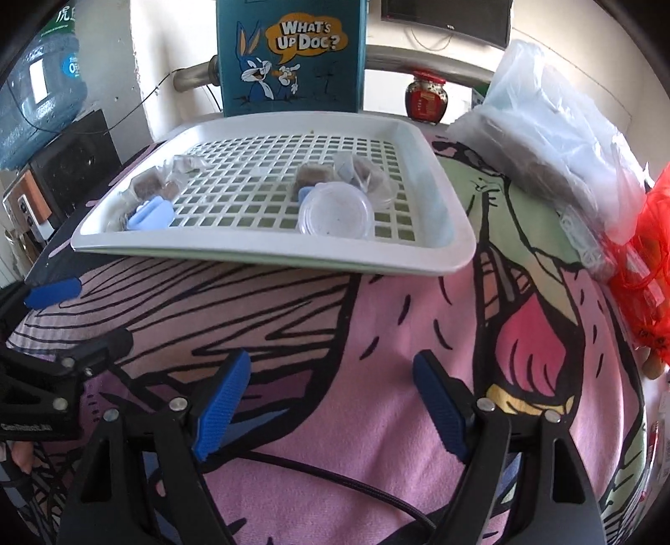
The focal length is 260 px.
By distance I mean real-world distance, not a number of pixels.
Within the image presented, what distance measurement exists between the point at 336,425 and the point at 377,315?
62 mm

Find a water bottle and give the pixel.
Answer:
[37, 87]

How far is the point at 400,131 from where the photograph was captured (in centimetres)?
26.0

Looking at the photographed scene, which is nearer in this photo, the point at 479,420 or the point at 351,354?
the point at 479,420

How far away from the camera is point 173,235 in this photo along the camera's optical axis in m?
0.123

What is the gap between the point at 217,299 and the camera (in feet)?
0.472

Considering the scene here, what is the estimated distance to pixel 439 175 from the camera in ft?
0.569

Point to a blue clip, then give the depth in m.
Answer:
[151, 214], 0.160 m

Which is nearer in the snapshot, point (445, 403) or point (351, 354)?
point (445, 403)

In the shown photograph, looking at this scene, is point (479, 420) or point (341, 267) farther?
point (341, 267)

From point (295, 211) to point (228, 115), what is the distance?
14.94 inches

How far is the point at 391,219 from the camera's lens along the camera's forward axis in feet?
0.572

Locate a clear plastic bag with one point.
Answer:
(552, 125)

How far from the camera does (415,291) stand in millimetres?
148

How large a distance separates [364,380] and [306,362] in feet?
0.096

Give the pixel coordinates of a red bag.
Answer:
(653, 268)

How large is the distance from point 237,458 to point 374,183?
0.592ft

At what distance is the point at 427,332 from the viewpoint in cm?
13.1

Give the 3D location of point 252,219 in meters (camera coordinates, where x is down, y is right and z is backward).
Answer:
(-0.044, -0.056, -0.171)

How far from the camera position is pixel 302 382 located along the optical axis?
0.377 ft

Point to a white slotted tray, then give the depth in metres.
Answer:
[454, 234], 0.130 metres

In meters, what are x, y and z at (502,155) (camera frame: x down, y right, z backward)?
(-0.162, 0.218, -0.245)

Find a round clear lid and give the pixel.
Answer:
(336,214)
